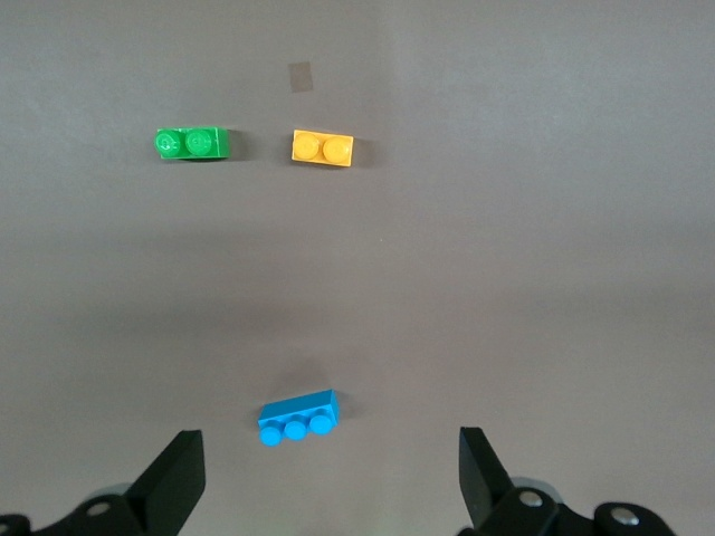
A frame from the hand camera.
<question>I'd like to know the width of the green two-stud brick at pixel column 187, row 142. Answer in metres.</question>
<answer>Approximately 0.032 metres</answer>
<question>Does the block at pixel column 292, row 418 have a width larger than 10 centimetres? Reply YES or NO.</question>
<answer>NO</answer>
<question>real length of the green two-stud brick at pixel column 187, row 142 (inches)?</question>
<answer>Approximately 2.9 inches</answer>
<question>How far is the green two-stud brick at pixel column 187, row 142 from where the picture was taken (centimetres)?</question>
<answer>Approximately 43.6 centimetres</answer>
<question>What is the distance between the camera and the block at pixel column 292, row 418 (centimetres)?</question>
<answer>Approximately 54.0 centimetres</answer>
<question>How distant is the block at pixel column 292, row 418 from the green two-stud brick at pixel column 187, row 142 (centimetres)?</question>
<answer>Approximately 34.3 centimetres</answer>
